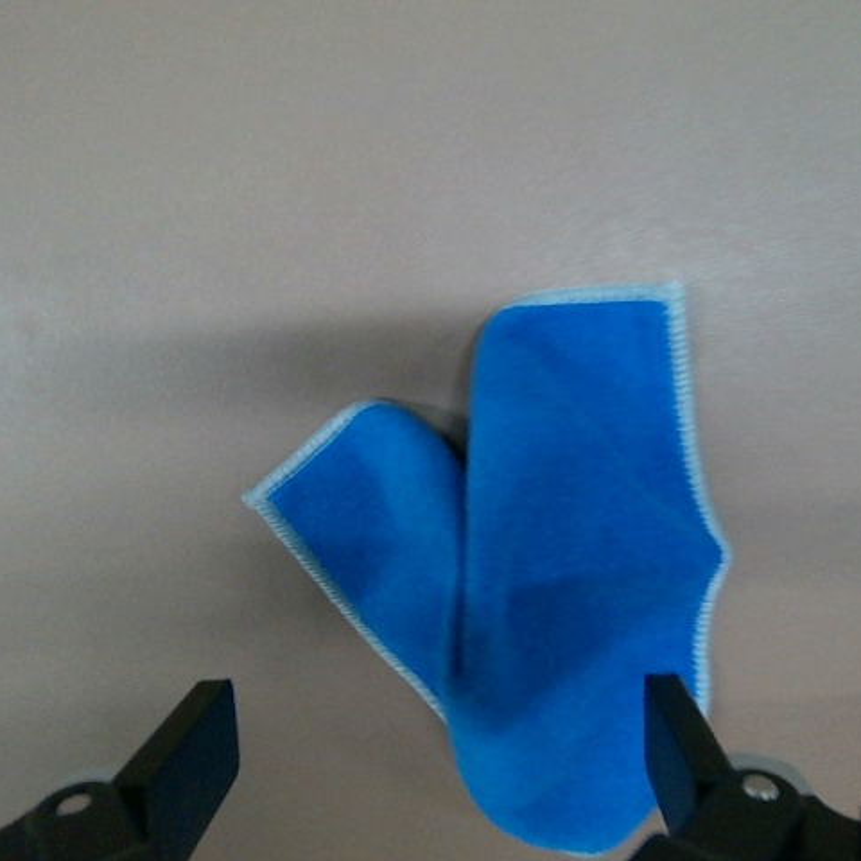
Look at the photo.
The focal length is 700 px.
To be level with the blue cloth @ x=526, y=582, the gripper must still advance 83 mm.
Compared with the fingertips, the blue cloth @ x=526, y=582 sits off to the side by 25 mm to the right.
